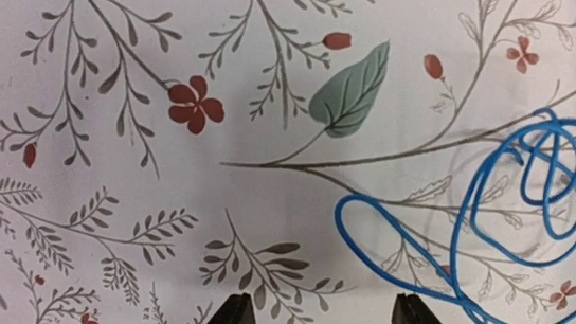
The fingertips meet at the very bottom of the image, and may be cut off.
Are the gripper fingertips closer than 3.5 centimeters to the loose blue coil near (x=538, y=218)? No
